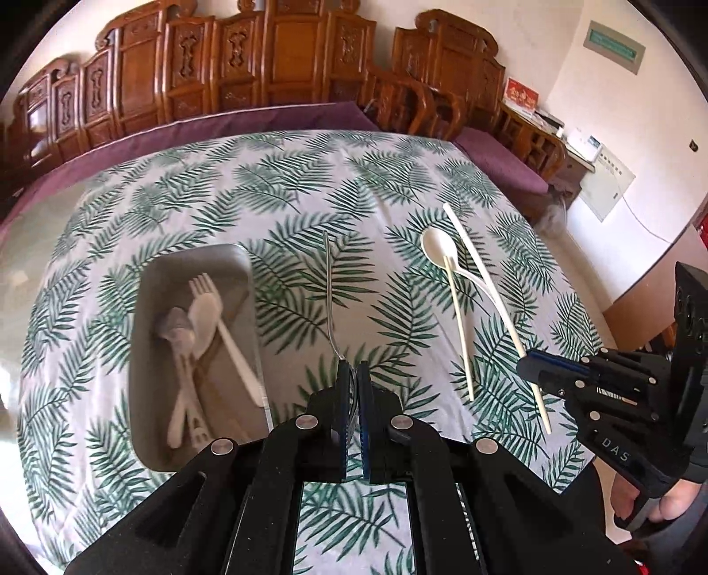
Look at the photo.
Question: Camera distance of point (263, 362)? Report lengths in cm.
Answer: 25 centimetres or so.

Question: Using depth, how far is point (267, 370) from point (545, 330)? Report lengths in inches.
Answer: 15 inches

